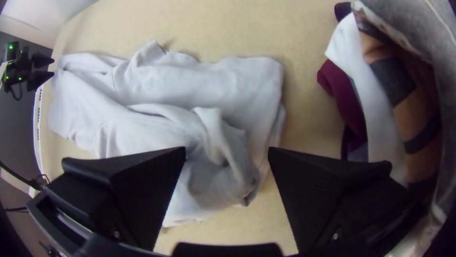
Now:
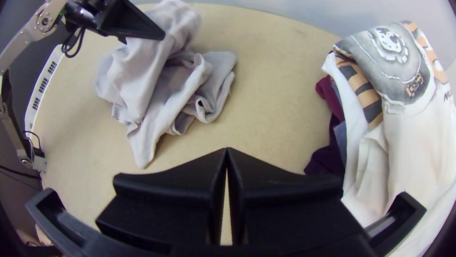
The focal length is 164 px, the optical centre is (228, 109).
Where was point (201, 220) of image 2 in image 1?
on the gripper
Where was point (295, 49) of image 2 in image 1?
[275, 7]
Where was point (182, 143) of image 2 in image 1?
hidden
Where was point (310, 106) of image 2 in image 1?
[310, 113]
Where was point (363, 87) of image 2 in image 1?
[424, 137]
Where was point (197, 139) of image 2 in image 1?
hidden
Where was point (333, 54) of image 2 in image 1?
[353, 23]
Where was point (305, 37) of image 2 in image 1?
out of view
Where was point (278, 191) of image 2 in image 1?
on the gripper
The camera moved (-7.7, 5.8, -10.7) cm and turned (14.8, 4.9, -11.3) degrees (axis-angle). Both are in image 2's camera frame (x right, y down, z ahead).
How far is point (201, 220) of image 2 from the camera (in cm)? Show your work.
In image 1: it moves with the camera, so can't triangulate
Depth: about 3.5 cm
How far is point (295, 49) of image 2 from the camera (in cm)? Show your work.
In image 1: (275, 7)
Lens distortion: too large to triangulate
Depth: about 29.1 cm
